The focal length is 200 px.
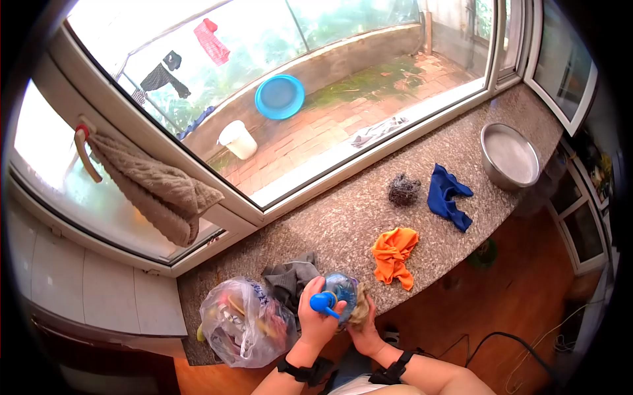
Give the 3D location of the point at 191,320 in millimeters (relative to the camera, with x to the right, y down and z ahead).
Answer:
(-516, 497, 609)

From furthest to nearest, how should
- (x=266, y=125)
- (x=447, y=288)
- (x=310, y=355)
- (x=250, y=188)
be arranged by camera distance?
(x=266, y=125), (x=250, y=188), (x=447, y=288), (x=310, y=355)

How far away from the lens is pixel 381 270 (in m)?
0.508

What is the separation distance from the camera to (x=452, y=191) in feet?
1.742

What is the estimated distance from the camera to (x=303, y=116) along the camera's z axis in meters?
2.072

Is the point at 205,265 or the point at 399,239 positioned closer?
the point at 399,239

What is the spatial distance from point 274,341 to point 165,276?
57.9 centimetres

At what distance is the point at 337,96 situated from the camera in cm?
207.1

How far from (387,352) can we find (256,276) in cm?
47.6

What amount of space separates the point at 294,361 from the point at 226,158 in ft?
7.718

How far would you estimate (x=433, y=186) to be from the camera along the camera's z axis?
55.7cm

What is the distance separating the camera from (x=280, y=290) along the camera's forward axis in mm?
539

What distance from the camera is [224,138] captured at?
5.806 feet

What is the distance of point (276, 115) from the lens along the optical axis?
2.088 m

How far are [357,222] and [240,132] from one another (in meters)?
1.652

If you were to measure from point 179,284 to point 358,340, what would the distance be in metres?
0.797

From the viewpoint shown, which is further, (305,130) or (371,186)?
(305,130)

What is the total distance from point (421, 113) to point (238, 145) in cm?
172.3

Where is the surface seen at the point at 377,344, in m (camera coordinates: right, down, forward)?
(0.128, 0.303, 0.331)

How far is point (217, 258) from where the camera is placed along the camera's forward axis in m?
0.711

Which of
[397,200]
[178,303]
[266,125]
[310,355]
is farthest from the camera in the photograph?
[266,125]

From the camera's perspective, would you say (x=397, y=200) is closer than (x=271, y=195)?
Yes

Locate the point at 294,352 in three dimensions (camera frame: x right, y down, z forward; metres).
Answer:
(-0.041, 0.293, 0.306)
